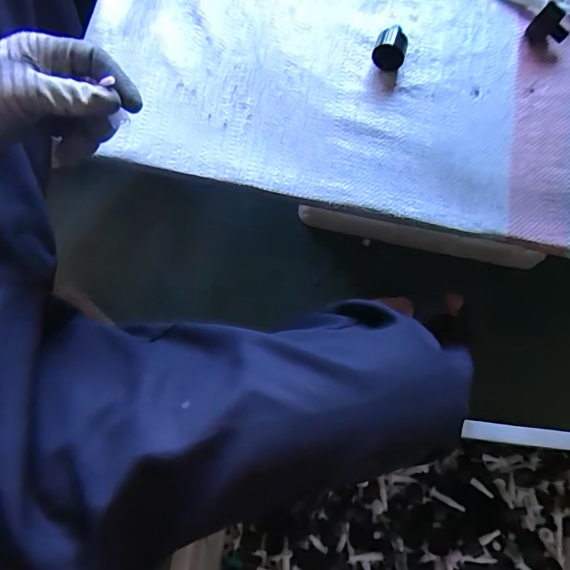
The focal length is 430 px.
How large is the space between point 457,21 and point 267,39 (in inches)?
7.64

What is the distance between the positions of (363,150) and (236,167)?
0.122 metres

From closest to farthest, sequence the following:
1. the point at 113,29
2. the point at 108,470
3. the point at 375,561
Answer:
1. the point at 108,470
2. the point at 113,29
3. the point at 375,561

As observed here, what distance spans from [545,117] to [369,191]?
18.7 cm

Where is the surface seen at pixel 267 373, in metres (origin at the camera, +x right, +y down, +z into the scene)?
(-0.013, 0.066, 0.323)

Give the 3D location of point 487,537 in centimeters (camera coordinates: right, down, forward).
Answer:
(31.7, 39.4, 66.1)

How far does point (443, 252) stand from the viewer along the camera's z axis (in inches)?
31.79

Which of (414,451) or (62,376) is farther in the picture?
(62,376)

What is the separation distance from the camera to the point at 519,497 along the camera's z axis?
0.704 m

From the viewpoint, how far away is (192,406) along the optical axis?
326 millimetres

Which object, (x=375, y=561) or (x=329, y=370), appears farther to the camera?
(x=375, y=561)

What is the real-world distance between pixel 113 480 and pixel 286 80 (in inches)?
15.08

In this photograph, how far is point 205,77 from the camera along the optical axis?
432 millimetres

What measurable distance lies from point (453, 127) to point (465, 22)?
11.8 centimetres

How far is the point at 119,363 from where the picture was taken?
14.60 inches

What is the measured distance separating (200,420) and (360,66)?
366 mm

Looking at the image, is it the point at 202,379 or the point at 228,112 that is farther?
the point at 228,112

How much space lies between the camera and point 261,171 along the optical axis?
1.358 feet

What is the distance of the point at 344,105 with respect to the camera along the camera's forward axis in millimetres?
427

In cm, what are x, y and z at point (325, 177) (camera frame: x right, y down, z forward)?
(3.9, -10.1, 41.2)

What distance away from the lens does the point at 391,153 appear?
0.415 meters

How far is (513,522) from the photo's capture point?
679 mm

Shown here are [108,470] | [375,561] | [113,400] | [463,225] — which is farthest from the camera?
[375,561]
